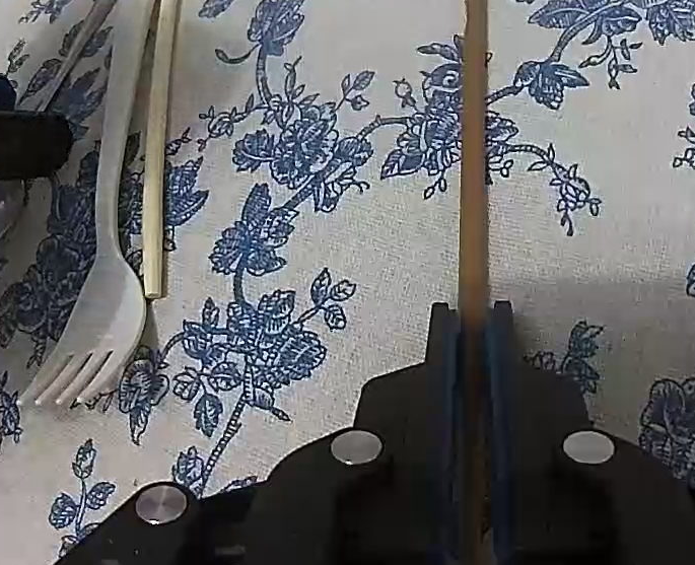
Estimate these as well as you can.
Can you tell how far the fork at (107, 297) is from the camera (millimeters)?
150 mm

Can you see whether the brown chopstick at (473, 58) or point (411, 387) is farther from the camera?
the brown chopstick at (473, 58)

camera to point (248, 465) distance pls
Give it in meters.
0.132 m

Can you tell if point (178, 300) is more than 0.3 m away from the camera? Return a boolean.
false

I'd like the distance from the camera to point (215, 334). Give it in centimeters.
14.4 cm

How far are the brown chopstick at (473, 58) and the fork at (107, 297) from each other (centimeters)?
11.2 cm

